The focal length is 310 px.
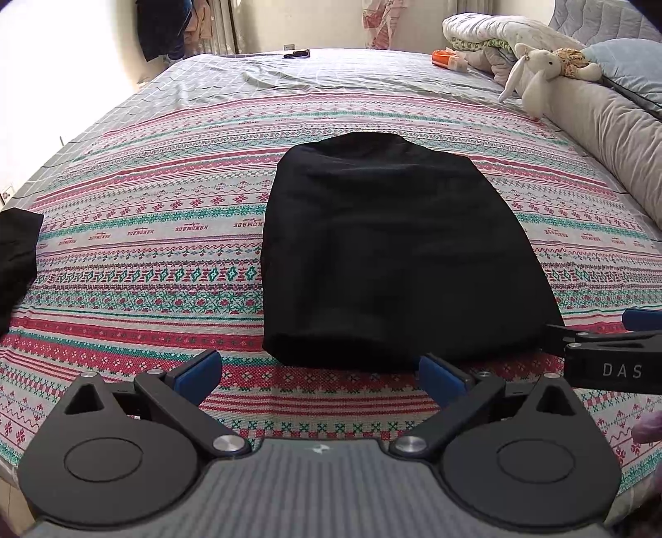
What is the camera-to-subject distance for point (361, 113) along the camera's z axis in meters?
0.50

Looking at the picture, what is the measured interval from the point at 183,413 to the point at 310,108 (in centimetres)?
58.7

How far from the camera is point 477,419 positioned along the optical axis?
72mm

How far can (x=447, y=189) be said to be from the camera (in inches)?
11.32

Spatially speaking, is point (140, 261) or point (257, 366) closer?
point (257, 366)

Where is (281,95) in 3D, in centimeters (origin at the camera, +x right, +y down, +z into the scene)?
(-9.2, -42.2, 59.8)

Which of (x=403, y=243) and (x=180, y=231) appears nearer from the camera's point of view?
(x=403, y=243)

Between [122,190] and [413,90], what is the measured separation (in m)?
0.68

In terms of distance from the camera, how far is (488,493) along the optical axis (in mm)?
41

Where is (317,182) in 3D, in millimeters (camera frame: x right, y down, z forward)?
(-6, -95, 280)

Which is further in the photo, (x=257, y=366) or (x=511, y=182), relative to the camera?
(x=511, y=182)

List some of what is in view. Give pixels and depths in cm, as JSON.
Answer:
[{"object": "black pants", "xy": [392, 256], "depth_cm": 24.0}, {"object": "patterned bedspread", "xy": [145, 256], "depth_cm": 27.6}, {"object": "orange pack", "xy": [448, 60], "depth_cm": 88.3}, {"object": "dark remote", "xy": [295, 54], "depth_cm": 101.9}]

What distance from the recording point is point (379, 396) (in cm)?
18.4

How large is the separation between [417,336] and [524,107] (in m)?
0.75

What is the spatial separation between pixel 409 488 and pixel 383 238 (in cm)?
21.8

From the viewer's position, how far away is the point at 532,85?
0.51m

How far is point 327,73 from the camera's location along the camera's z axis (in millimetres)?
754

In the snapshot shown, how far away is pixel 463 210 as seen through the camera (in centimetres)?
27.5
